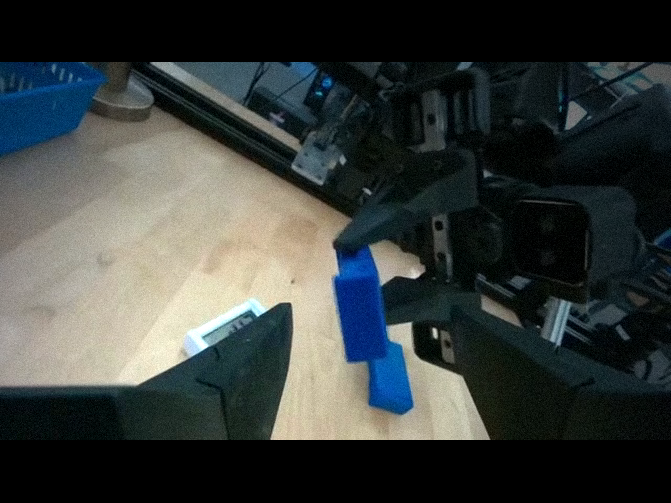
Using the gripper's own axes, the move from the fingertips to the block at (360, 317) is 0.1 centimeters left, 1.4 centimeters down and 2.2 centimeters forward.
